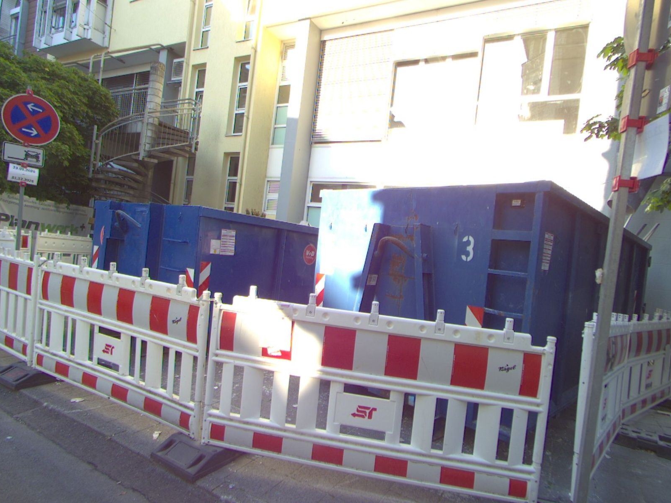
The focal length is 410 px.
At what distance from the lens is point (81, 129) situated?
11.7 metres

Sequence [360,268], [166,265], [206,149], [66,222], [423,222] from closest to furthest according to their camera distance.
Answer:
1. [423,222]
2. [360,268]
3. [166,265]
4. [66,222]
5. [206,149]

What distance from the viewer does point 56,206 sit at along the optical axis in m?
11.0

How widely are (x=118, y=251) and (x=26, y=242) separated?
5090mm

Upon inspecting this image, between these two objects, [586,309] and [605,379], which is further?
[605,379]

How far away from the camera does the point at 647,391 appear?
4.56 meters

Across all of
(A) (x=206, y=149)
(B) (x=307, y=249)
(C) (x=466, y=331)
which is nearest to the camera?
(C) (x=466, y=331)

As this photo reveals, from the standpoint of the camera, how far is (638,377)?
430 centimetres

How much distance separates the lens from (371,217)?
4117mm

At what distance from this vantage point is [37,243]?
10814mm

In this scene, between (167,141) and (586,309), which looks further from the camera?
(167,141)

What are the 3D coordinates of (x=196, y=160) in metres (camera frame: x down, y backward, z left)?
(-2.81, -13.46, 4.48)

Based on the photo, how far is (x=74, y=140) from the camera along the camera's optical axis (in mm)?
10089

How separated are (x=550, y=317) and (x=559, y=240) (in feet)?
2.06

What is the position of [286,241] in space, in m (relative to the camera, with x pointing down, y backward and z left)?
(-0.13, -5.66, 0.67)

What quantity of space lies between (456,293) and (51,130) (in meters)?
5.42

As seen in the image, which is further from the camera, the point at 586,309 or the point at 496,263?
the point at 586,309

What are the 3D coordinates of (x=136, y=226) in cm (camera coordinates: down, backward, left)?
(-28, -493, 235)

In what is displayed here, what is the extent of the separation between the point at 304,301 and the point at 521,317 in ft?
11.5

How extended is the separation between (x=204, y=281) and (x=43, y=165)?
2.85 meters

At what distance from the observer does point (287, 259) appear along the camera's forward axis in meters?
5.72

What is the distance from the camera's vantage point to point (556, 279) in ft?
11.6

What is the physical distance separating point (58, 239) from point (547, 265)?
34.3ft
